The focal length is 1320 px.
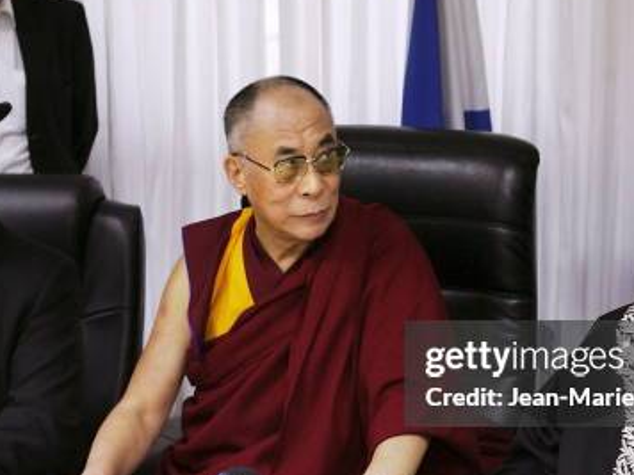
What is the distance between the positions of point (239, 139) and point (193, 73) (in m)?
1.66

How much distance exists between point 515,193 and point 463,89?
117cm

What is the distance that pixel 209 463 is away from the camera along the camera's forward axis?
99.5 inches

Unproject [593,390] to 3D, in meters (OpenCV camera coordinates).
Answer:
(0.45, 0.25, 2.16)

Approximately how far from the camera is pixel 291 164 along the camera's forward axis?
7.98ft

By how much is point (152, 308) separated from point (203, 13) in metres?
0.97

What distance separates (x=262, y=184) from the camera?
8.08ft

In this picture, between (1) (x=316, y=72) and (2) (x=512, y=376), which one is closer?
(2) (x=512, y=376)

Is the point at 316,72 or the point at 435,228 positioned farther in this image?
the point at 316,72

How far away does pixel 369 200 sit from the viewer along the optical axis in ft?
8.98

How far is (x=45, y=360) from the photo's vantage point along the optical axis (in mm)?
2351

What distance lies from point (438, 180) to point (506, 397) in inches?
18.2

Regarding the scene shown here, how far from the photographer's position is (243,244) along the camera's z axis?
8.54 feet

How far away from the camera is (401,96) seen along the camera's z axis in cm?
387

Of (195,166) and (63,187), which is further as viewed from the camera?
(195,166)

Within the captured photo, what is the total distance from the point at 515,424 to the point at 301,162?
648 mm

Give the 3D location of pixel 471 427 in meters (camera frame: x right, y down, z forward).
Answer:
(0.29, 0.35, 2.44)

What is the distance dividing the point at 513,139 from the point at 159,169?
174cm

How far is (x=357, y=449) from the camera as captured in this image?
247cm

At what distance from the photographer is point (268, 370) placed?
2477mm

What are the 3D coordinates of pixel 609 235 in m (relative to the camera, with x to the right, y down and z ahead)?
(0.87, -0.01, 3.92)
